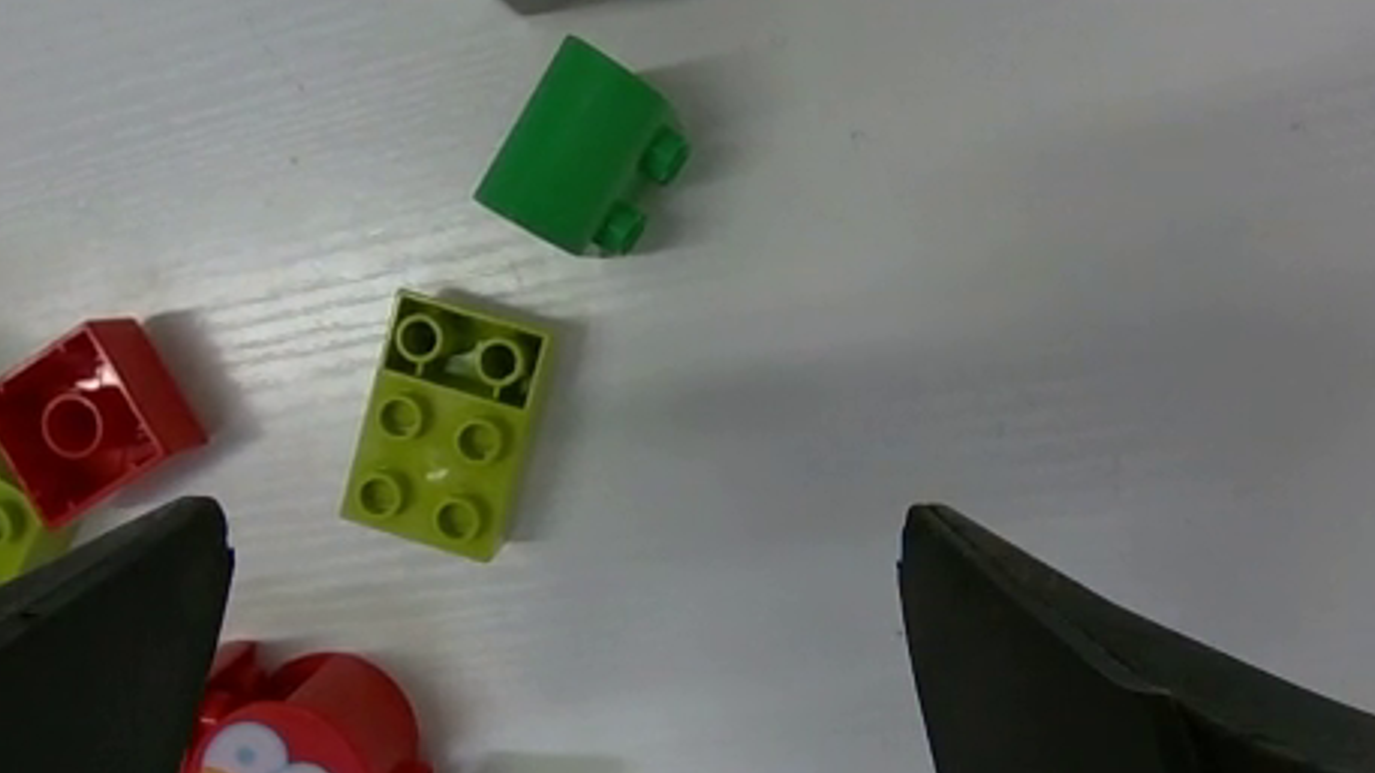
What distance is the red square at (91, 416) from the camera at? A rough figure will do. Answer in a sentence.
The distance from the camera to the red square at (91, 416) comes out to 242 mm.
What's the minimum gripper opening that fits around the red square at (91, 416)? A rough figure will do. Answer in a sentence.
To fit around the red square at (91, 416), the fingers should spread 35 mm.
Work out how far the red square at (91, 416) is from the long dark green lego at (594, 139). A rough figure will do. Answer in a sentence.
The Euclidean distance from the red square at (91, 416) to the long dark green lego at (594, 139) measures 122 mm.
